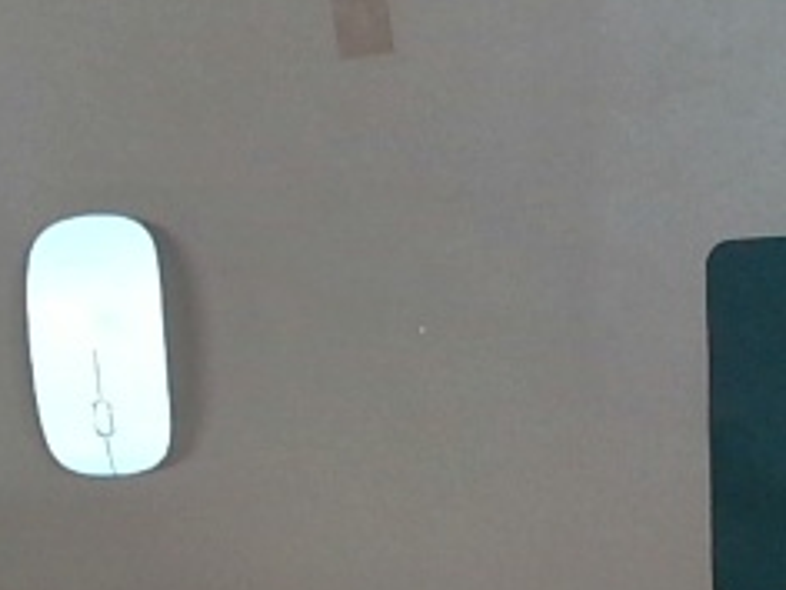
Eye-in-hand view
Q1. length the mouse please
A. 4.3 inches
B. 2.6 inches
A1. A

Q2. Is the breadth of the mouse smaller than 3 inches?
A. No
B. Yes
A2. B

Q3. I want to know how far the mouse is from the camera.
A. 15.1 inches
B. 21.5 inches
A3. B

